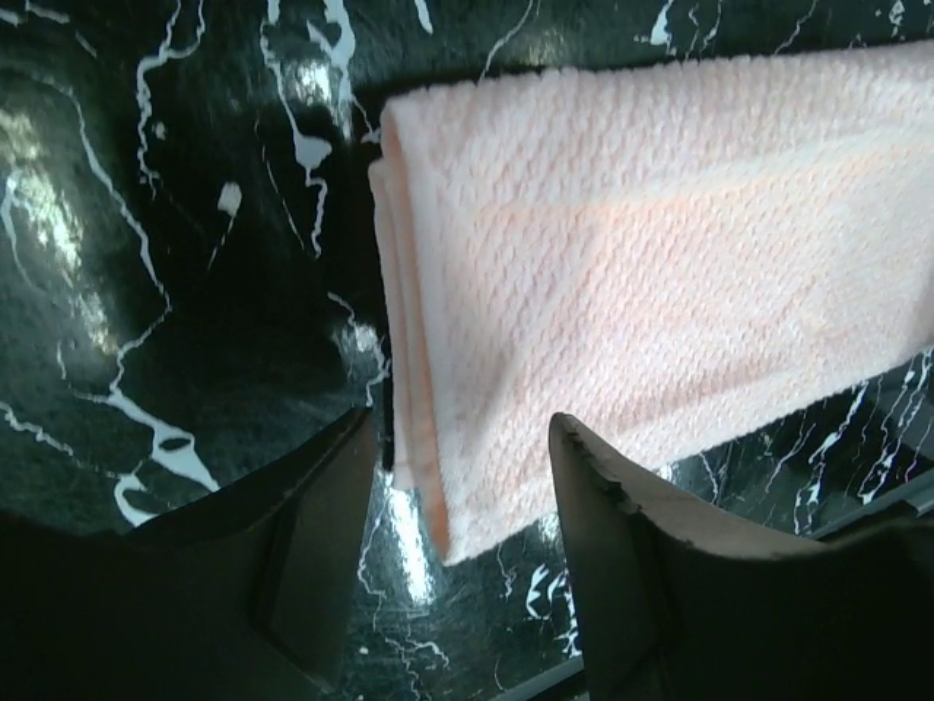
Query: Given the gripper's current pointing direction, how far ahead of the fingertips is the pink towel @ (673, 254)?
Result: 48mm from the fingertips.
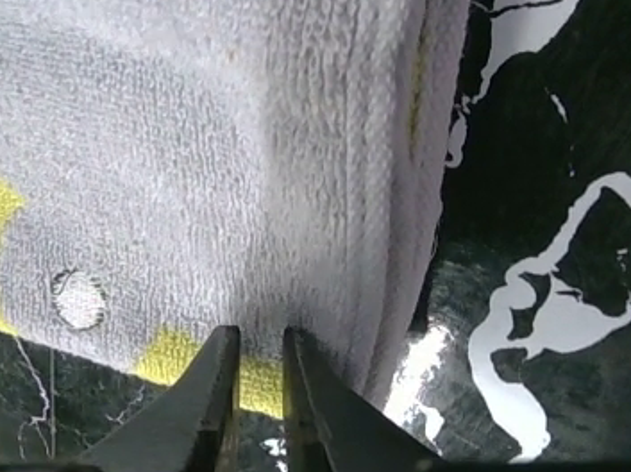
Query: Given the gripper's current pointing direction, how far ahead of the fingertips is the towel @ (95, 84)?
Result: 27mm from the fingertips.
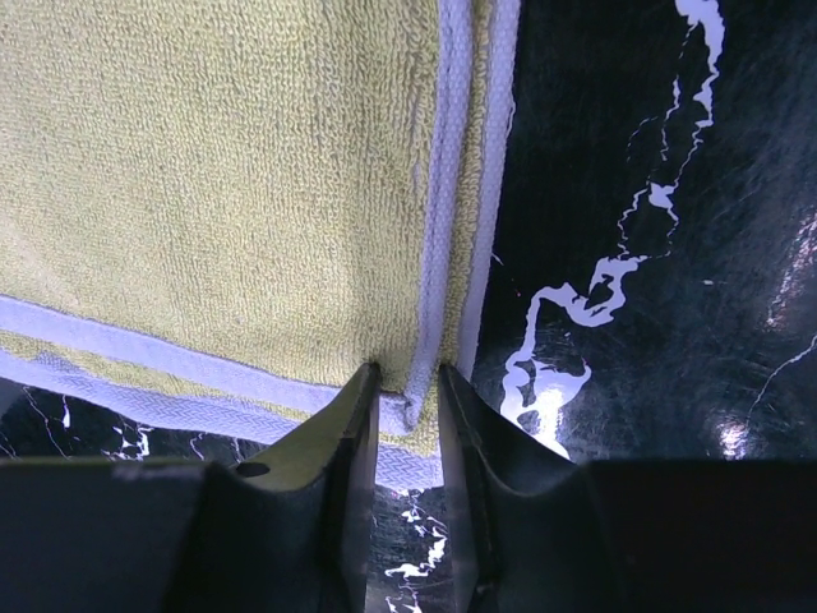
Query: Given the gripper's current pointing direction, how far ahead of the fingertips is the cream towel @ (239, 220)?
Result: 26mm from the fingertips.
